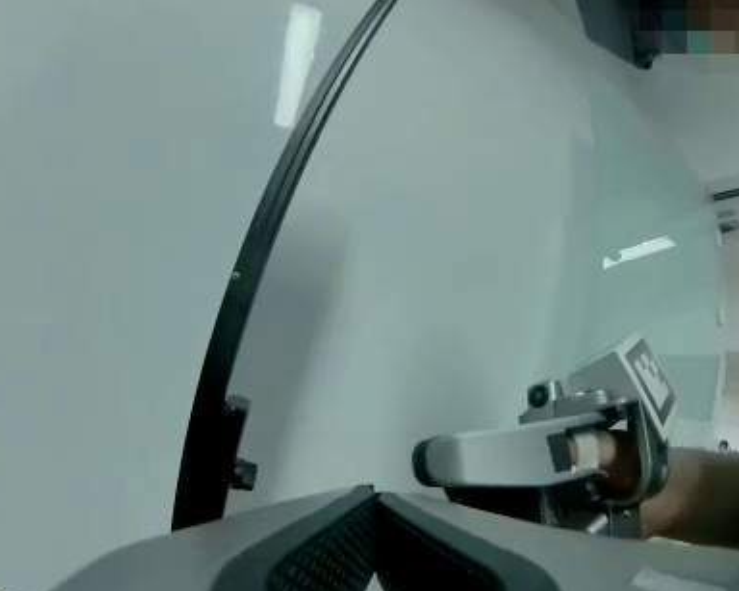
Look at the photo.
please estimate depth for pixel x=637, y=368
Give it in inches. In this image, the depth of pixel x=637, y=368 is roughly 5.3 inches.
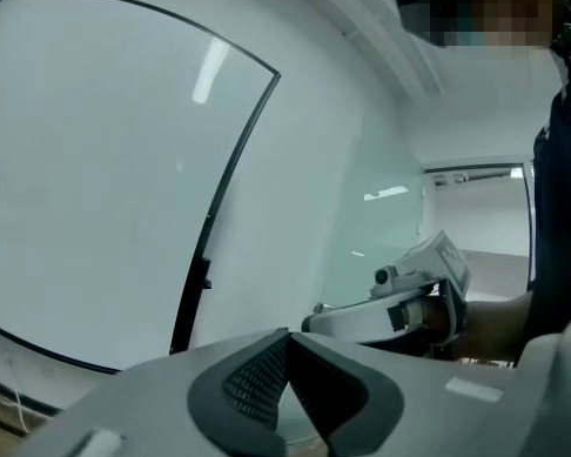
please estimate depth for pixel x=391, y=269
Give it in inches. In this image, the depth of pixel x=391, y=269 is roughly 7.1 inches.
